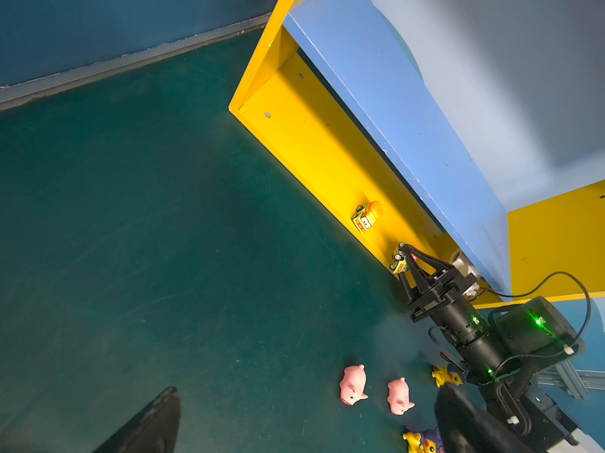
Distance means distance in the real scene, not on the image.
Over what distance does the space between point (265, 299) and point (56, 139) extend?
24.6cm

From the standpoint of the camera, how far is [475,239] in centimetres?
36.6

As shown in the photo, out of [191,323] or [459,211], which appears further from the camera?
[459,211]

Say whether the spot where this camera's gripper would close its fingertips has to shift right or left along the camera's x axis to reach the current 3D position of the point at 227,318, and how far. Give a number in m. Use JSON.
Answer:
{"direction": "left", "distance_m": 0.085}

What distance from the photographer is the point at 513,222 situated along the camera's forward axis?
1.552ft

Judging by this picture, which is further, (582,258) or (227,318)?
(582,258)

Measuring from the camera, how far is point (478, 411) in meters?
0.07

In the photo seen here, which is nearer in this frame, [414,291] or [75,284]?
[75,284]

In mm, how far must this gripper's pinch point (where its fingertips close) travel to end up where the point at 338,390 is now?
280

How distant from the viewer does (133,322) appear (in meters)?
0.23

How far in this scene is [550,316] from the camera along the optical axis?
28.1cm

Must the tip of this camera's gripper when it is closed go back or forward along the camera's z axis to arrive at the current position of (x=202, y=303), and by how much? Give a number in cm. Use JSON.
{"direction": "forward", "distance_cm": 17.6}

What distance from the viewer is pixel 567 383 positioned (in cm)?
68.9

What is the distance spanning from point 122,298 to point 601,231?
61.0 cm

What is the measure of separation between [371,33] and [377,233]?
27.1 centimetres

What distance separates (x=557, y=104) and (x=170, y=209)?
2.027 ft

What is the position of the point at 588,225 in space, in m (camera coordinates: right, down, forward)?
(0.433, -0.001, 0.374)

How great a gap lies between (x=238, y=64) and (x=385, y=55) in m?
0.21

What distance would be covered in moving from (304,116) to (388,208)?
0.22 m

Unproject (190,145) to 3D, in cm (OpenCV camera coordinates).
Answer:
(-13.3, -8.8, 31.2)

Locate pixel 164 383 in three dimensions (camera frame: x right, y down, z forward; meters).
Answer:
(-0.127, 0.136, 0.228)

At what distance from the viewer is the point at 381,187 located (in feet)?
1.61

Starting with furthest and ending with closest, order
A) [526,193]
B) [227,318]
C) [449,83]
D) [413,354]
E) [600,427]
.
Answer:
[600,427] → [526,193] → [449,83] → [413,354] → [227,318]

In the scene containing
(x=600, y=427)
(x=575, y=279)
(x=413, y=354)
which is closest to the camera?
(x=575, y=279)

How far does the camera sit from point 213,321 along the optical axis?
0.876ft

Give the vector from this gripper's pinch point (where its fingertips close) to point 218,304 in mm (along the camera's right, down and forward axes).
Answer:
(-94, 23, 184)

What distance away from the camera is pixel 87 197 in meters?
0.24
